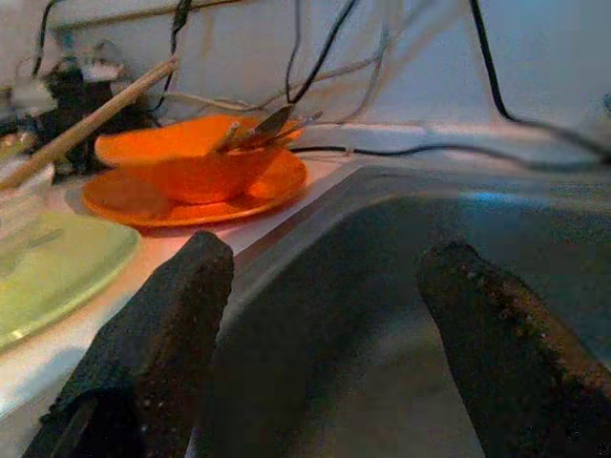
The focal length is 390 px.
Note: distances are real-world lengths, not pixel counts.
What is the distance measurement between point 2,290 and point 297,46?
397 mm

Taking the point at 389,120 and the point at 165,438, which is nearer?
the point at 165,438

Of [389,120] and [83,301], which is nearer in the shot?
[83,301]

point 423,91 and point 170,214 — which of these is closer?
point 170,214

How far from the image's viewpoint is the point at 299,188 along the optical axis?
365 mm

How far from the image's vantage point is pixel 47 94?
1.921 ft

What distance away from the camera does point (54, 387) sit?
0.168 meters

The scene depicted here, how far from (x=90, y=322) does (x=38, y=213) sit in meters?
0.074

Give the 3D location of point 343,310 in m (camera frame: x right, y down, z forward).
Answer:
(0.034, 0.075, 0.341)

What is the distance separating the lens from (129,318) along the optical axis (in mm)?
65

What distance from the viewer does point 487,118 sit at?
41.5 centimetres

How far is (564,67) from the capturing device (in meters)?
0.362

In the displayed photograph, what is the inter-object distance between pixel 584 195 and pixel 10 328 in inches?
16.79

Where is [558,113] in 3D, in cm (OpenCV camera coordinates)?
(25.4, -11.3, 37.9)

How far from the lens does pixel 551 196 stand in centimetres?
33.6

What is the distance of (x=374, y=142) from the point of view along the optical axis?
481mm

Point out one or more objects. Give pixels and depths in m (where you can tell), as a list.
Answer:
- green plate (57, 273): 0.252 m
- orange plate (215, 212)
- orange bowl (191, 157): 0.293 m

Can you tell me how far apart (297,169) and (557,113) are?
26.8cm
